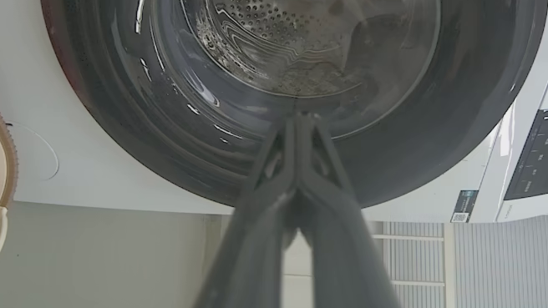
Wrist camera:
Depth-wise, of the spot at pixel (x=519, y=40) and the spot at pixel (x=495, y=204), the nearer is the spot at pixel (x=519, y=40).
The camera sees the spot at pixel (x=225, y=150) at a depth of 529 millimeters.
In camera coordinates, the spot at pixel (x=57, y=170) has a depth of 628 millimeters.
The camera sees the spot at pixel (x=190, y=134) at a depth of 516 millimeters.
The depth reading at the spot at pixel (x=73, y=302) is 922 millimeters.
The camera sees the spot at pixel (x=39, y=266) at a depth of 814 millimeters.
